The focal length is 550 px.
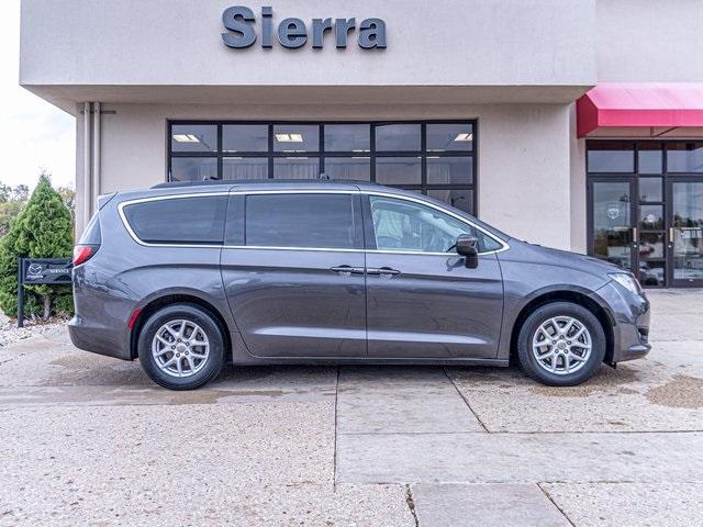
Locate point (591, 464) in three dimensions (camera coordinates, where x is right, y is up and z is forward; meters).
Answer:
(1.47, -1.23, 3.36)

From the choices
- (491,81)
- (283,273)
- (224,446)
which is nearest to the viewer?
(224,446)

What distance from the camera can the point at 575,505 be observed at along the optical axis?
9.38 ft

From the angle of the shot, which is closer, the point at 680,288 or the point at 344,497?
the point at 344,497

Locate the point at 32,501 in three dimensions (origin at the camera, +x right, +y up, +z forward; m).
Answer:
(-1.71, -1.27, 2.94)

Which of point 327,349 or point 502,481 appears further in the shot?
point 327,349

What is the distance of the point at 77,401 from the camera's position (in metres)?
4.77

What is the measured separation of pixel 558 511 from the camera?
280cm

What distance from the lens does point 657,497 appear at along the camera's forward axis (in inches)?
116

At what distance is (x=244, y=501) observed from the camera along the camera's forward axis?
2934 millimetres

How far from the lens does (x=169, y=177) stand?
1055 centimetres

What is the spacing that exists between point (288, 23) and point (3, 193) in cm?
7878

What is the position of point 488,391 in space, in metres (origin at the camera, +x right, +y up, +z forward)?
(1.22, -1.14, 4.90)

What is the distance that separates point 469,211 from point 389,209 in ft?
20.2

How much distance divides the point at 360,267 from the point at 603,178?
375 inches

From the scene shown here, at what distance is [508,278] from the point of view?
4.93 metres

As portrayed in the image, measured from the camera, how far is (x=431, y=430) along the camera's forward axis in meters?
3.93

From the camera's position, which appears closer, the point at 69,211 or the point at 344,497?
the point at 344,497

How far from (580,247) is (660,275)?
7.21ft

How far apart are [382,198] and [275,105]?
615 centimetres

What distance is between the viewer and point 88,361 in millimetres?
6289

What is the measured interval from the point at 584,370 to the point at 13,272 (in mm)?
8519

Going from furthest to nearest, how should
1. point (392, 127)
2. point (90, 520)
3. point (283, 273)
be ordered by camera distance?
1. point (392, 127)
2. point (283, 273)
3. point (90, 520)
